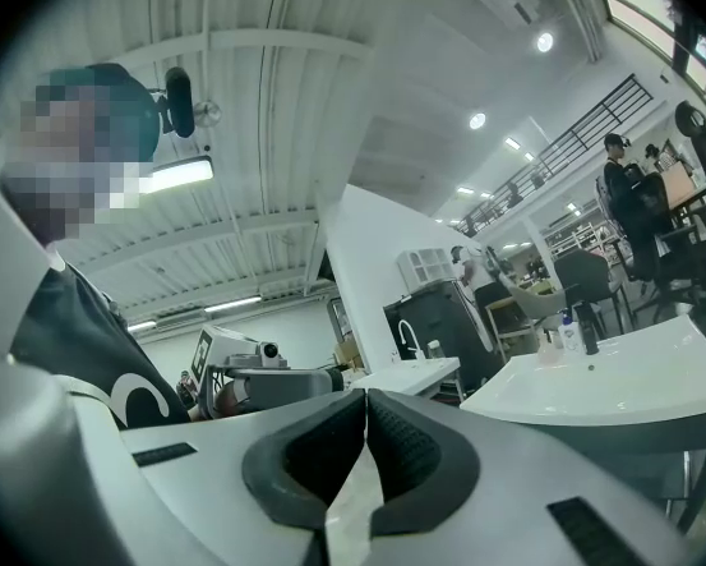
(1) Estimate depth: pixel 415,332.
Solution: About 1.66 m.
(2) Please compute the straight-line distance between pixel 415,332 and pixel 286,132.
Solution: approx 2.15 m
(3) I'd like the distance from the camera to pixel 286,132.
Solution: It's about 1.43 m away.
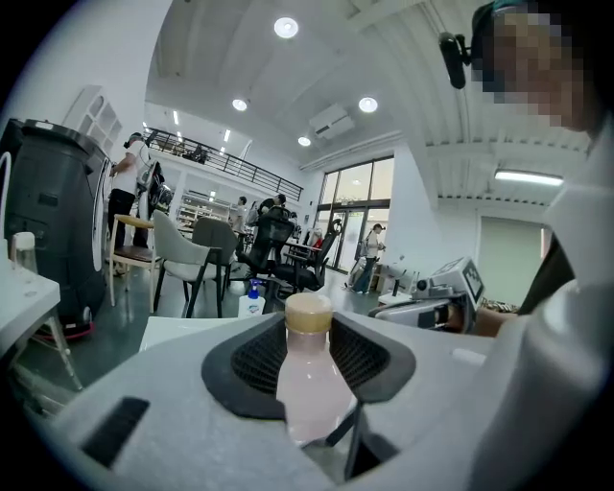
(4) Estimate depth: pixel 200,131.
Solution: About 4.24 m.
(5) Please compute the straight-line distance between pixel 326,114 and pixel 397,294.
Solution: approx 5.59 m
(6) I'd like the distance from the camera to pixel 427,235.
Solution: It's about 3.00 m away.
